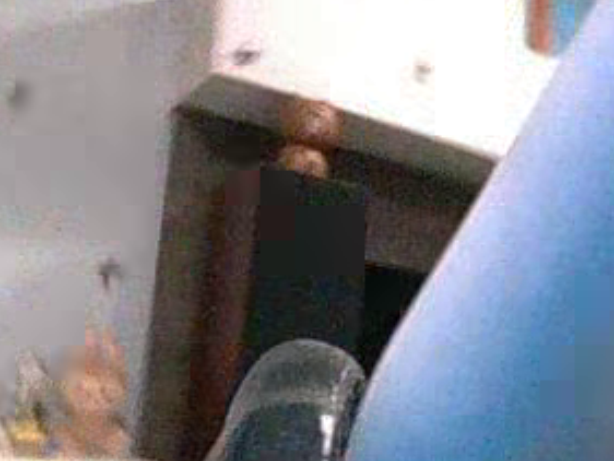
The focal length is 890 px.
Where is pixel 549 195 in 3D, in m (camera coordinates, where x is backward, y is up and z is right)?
(-0.059, 0.002, 0.016)

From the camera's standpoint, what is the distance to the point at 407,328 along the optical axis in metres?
0.067

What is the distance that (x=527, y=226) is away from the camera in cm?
5.9

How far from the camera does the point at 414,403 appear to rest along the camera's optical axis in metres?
0.062

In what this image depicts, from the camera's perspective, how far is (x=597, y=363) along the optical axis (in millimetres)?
56

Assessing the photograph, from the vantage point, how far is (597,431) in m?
0.057

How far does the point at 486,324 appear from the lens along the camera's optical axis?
0.059m

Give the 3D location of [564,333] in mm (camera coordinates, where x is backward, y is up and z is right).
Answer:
(-56, -7, 17)

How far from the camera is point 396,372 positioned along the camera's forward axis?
0.065 metres

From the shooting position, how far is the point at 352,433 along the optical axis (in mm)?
68

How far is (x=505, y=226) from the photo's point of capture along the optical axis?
60 millimetres
